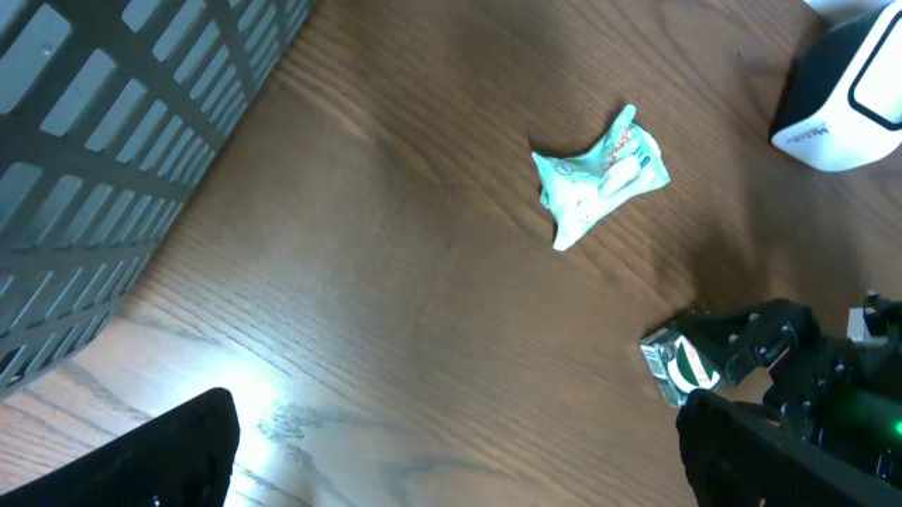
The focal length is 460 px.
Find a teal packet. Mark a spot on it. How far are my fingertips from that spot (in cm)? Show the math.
Where the fingertips would meet: pixel (450, 416), depth ≈ 9.5 cm
Teal packet: pixel (589, 182), depth ≈ 35.1 cm
Ahead = object depth - fingertip depth = 35.1 - 9.5 = 25.6 cm
Right of the fingertips ≈ 10.4 cm
Down from the fingertips ≈ -8.9 cm
Total distance = √(ahead² + right² + down²) = √(25.6² + 10.4² + (-8.9)²) = 29.0 cm
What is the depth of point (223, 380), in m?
0.325
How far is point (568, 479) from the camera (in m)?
0.389
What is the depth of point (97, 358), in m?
0.306
